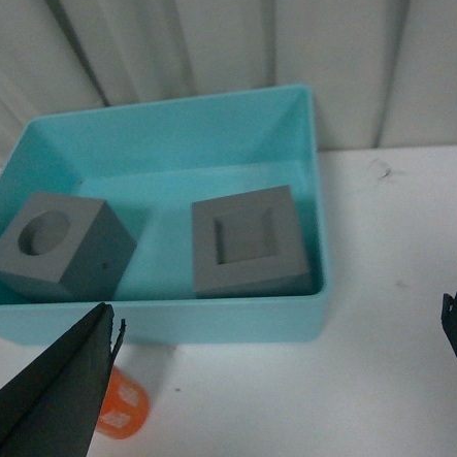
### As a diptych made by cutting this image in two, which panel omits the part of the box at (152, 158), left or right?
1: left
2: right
2

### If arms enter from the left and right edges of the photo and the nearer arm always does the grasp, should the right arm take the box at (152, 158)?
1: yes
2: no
2

